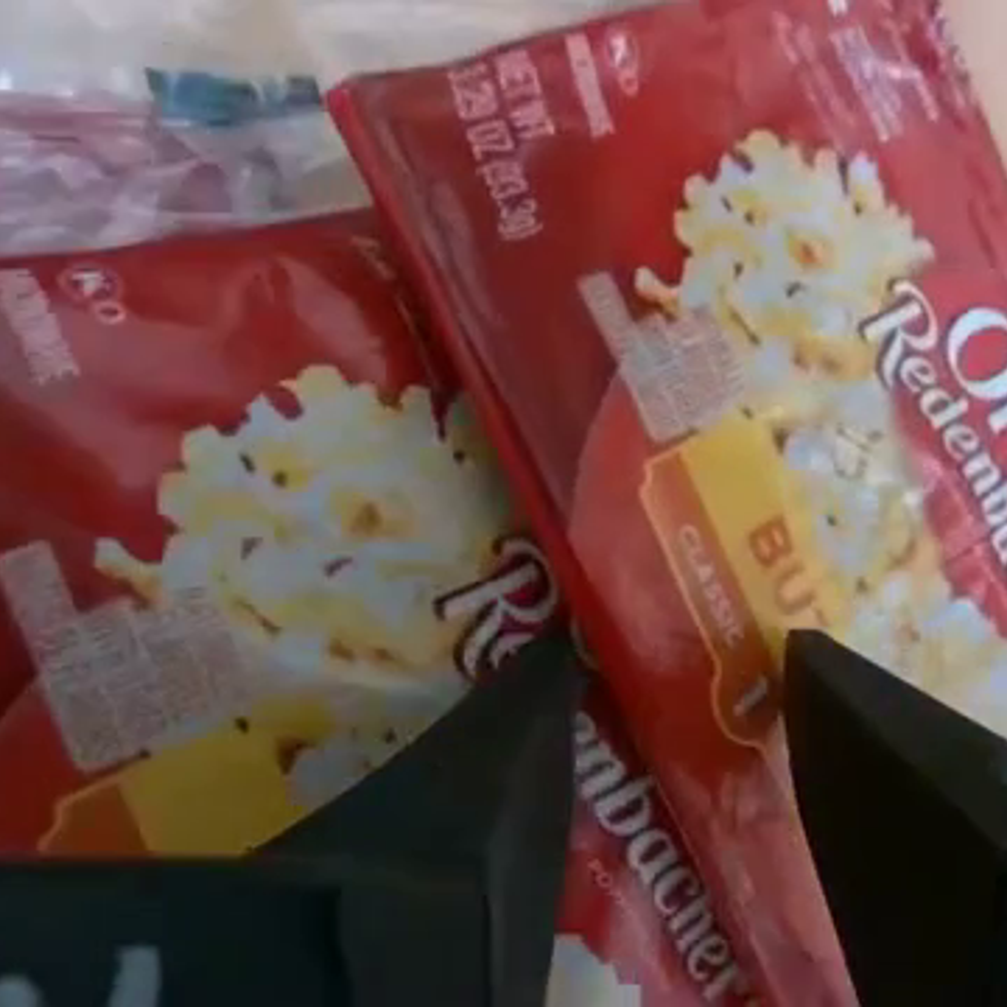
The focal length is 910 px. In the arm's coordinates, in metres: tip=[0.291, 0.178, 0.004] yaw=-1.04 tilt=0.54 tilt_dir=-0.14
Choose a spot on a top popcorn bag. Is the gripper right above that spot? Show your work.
Top popcorn bag: pixel (667, 560)
Going straight down, the gripper lands at: (694, 664)
Offset right in the image ≈ -0.003 m
Offset up in the image ≈ 0.012 m
Image right, in the arm's axes = (cos(yaw), sin(yaw)) = (cos(-1.04), sin(-1.04)) = (0.506, -0.862)
Image up, in the arm's axes = (-sin(yaw), cos(yaw)) = (0.862, 0.506)
Move = offset right × image right + offset up × image up = -0.003 × (0.506, -0.862) + 0.012 × (0.862, 0.506) = (0.009, 0.009) m
Target = tip + move = (0.291, 0.178) + (0.009, 0.009) = (0.300, 0.187) m
Length of the move = √(0.009² + 0.009²) = 0.013 m
Lined up (within 0.02 m)? 0.013 < 0.02, so yes
